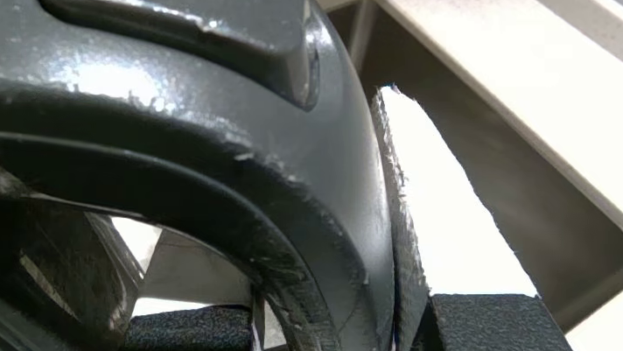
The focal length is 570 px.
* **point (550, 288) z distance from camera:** 0.53 m
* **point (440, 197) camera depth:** 0.10 m
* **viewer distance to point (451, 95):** 0.62 m
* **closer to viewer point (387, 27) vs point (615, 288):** point (615, 288)
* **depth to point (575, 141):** 0.58 m
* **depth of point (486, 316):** 0.08 m
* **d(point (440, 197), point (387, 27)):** 0.60 m
